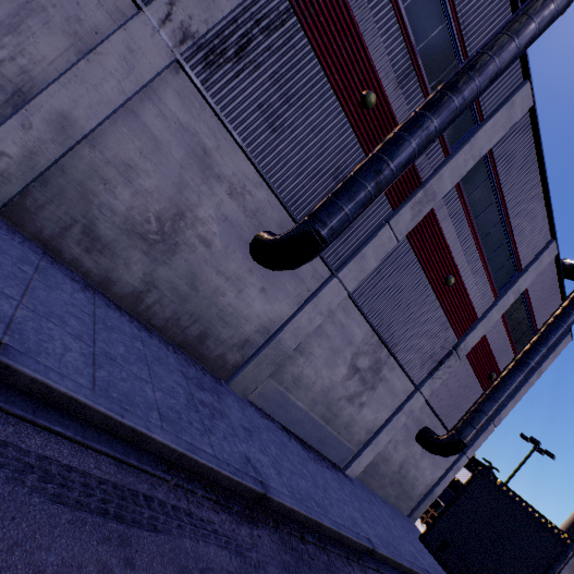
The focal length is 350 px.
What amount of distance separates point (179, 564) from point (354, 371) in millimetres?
10448

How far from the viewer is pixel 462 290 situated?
1498 centimetres

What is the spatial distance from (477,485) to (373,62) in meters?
12.4

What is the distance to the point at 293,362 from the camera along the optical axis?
12.0 metres

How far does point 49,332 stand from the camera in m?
5.11

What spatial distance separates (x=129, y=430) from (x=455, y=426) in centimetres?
1618

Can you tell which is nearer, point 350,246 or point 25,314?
point 25,314

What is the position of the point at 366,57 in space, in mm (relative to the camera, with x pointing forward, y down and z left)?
(9554, -6257, -2181)

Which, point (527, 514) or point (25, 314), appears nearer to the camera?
point (25, 314)

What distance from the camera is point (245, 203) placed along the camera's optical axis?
939 cm

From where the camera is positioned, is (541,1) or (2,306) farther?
(541,1)

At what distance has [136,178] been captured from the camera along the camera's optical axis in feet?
26.4

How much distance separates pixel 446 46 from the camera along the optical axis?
10.7 m

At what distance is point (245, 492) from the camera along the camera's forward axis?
6284mm

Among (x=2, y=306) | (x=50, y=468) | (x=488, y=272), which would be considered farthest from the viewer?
(x=488, y=272)

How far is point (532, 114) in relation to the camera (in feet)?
43.1

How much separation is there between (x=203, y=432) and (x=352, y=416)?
9.39m

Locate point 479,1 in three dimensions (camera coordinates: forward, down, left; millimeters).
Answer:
(10586, -8661, -5872)

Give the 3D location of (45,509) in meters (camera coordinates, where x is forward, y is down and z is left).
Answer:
(3.17, 2.01, 2.18)

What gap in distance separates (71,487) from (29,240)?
589 cm

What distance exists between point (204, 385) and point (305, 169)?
6.47 metres

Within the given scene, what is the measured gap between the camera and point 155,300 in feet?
30.0

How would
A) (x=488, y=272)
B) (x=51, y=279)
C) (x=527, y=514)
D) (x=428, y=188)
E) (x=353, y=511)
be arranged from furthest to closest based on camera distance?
(x=488, y=272) > (x=428, y=188) > (x=353, y=511) > (x=527, y=514) > (x=51, y=279)
